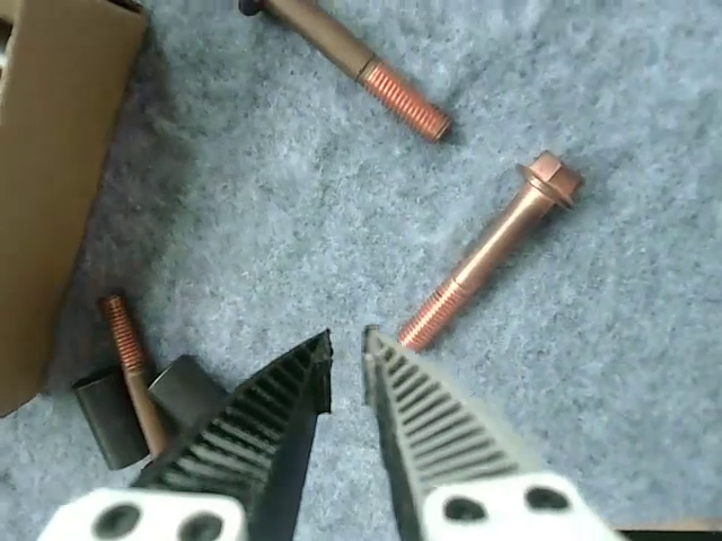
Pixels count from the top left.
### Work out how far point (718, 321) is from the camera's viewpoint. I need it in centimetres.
approximately 15 centimetres

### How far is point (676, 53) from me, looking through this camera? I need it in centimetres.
approximately 14 centimetres

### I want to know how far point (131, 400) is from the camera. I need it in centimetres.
approximately 18 centimetres

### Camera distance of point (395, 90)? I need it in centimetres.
approximately 15 centimetres

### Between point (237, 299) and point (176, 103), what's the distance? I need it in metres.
approximately 0.07 metres

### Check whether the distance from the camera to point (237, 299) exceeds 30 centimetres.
no

